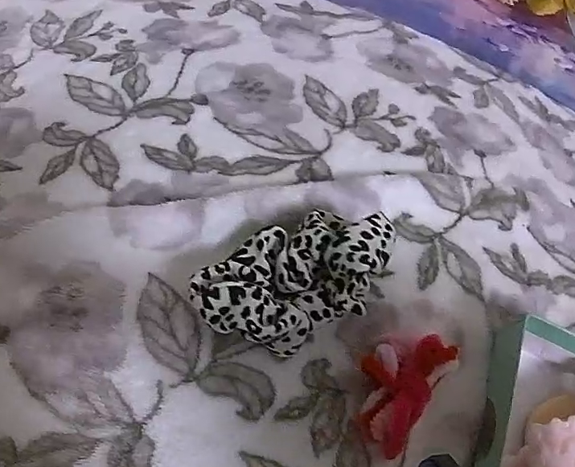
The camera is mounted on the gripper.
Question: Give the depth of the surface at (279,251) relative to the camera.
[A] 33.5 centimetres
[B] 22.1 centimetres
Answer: B

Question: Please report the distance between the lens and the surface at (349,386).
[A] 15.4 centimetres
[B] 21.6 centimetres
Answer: B

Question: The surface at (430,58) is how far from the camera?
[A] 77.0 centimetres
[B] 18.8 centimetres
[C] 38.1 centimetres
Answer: C

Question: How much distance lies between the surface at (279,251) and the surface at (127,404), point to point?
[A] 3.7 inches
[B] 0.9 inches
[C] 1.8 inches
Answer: A

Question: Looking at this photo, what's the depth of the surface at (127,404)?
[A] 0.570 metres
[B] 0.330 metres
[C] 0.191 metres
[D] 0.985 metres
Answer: C

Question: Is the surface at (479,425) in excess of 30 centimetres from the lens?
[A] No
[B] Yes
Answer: A

